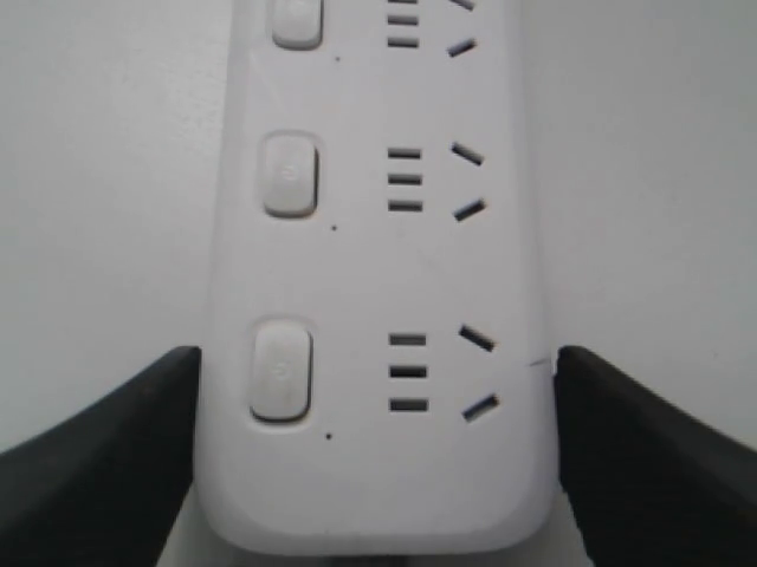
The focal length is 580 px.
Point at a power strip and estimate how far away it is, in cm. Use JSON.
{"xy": [379, 297], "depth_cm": 11.8}
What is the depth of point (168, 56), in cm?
16.1
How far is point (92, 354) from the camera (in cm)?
13.7
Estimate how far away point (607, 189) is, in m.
0.16
